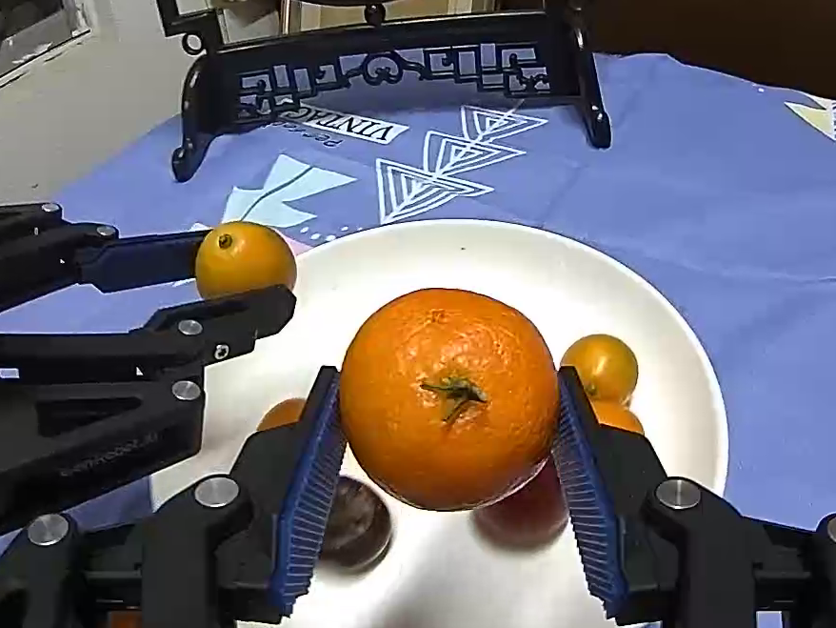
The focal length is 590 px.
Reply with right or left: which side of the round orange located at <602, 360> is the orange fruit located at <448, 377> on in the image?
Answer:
Left.
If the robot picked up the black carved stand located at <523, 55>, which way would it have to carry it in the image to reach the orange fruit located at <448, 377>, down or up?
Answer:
Down.
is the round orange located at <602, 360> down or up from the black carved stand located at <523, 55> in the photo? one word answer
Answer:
Down.
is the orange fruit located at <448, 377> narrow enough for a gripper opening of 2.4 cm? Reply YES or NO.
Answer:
NO.
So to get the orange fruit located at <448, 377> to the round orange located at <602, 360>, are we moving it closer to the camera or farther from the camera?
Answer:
Farther.
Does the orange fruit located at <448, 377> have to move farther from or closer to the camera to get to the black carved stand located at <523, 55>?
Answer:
Farther.
